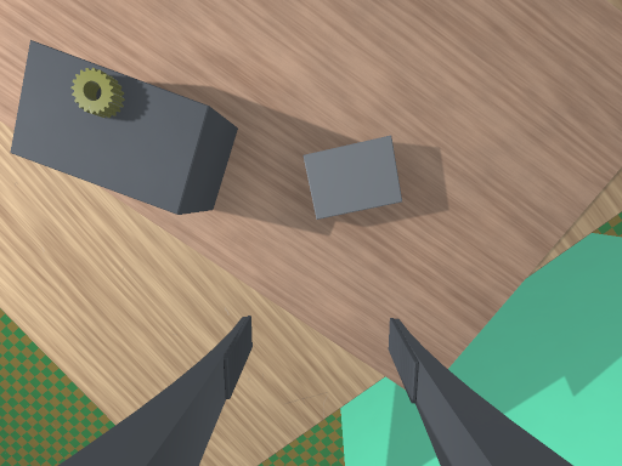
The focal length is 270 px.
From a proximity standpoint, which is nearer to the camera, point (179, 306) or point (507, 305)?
point (179, 306)

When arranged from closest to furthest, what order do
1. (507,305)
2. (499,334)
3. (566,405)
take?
(566,405) → (499,334) → (507,305)

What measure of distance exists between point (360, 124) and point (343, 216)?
0.09 metres

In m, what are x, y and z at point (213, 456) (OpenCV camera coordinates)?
(-0.112, 0.257, 0.305)

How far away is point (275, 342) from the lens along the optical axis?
28.2 cm

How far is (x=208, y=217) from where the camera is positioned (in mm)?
264

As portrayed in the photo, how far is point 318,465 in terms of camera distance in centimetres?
133.6

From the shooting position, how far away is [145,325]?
0.29m

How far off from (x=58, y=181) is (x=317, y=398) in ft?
1.15

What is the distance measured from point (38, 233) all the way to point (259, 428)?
0.32 meters

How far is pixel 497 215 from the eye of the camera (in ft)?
0.82

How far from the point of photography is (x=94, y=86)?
184 millimetres

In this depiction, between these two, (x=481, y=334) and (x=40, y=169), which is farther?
(x=481, y=334)

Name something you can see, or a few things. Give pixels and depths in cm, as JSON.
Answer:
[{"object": "gear", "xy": [90, 89], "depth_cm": 18.3}, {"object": "box", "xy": [354, 177], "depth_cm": 22.6}]

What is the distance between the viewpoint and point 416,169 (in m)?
0.25

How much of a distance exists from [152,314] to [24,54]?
276 millimetres

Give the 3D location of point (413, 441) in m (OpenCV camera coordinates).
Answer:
(0.215, 0.437, 0.559)

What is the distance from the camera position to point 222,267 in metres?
0.27
